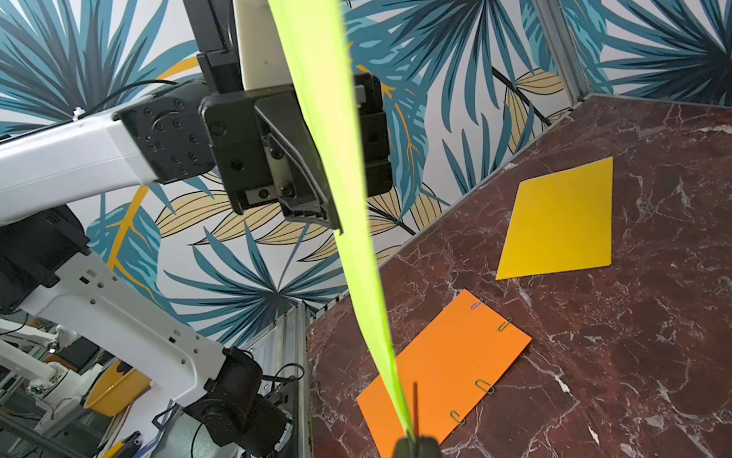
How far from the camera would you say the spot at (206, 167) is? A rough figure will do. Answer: 31 cm
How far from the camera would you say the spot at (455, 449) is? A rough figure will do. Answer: 38 cm
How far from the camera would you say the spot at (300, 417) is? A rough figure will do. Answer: 57 cm
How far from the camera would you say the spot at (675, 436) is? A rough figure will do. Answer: 26 cm
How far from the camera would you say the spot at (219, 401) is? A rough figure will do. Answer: 47 cm
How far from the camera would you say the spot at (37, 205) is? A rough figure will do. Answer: 36 cm
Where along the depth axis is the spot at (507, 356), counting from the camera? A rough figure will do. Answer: 41 cm
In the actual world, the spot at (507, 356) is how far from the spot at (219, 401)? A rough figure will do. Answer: 34 cm
